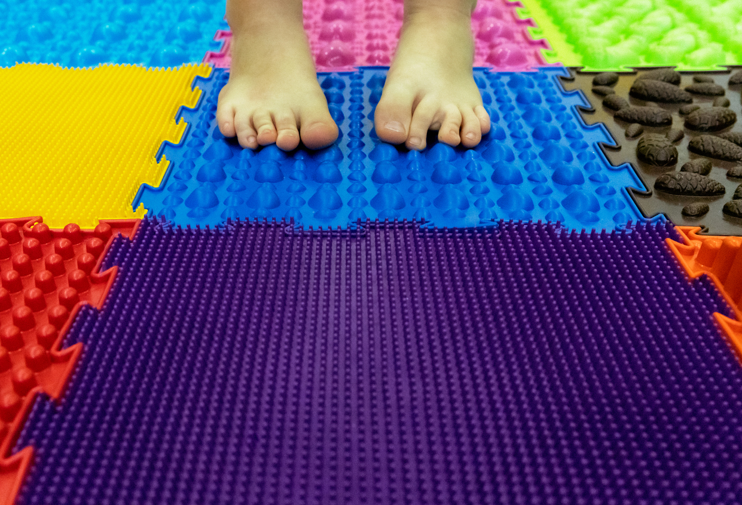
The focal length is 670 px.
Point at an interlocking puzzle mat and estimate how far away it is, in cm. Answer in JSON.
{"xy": [402, 178], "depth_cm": 34.2}
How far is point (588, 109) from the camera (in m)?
0.397
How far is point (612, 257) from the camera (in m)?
0.296
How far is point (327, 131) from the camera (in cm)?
34.4
